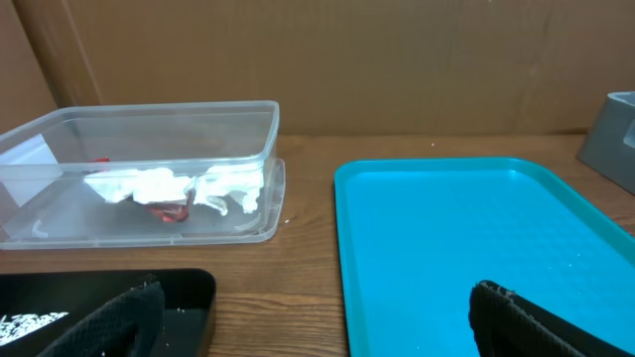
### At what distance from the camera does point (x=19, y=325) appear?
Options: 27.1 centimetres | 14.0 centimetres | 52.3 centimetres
27.1 centimetres

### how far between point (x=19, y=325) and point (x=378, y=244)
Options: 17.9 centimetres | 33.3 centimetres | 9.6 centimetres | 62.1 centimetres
33.3 centimetres

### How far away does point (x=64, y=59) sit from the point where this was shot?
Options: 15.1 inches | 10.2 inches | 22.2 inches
22.2 inches

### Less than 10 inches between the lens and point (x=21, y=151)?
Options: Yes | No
No

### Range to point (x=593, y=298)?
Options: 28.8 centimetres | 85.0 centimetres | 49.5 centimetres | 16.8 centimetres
28.8 centimetres

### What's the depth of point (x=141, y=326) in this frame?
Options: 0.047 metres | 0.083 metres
0.083 metres

